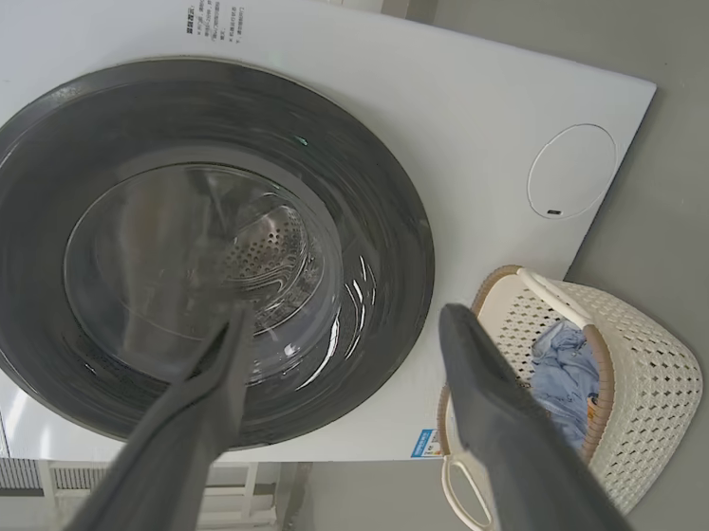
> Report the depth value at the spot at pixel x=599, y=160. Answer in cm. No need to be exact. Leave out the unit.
51
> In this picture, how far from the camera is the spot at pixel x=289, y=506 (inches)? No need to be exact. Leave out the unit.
68
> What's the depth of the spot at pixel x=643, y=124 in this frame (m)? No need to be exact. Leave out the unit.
0.52
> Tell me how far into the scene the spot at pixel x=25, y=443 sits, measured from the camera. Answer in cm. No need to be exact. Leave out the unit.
56
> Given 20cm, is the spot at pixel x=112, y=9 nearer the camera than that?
no
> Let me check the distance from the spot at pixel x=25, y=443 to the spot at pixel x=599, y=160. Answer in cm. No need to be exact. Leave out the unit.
75
